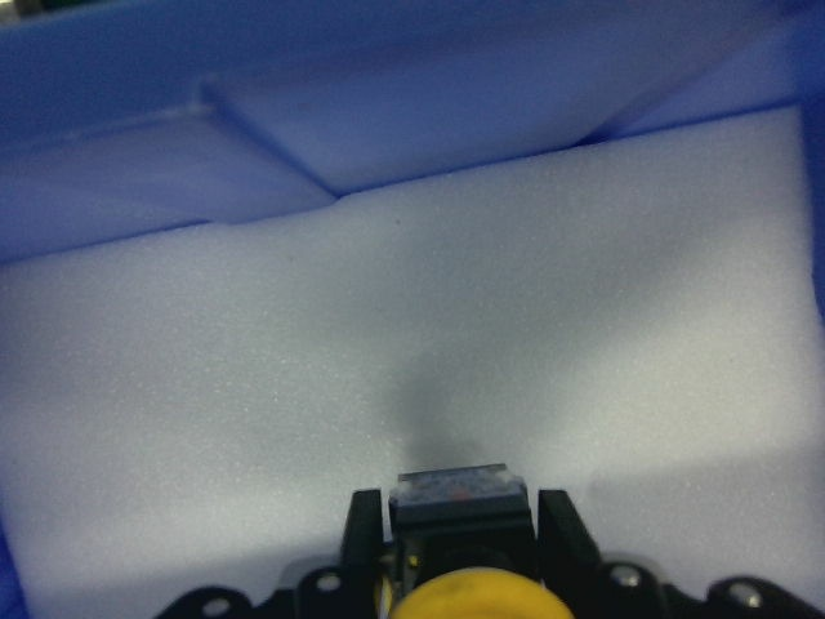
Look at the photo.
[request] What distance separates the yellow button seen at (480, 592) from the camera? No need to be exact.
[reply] 12 centimeters
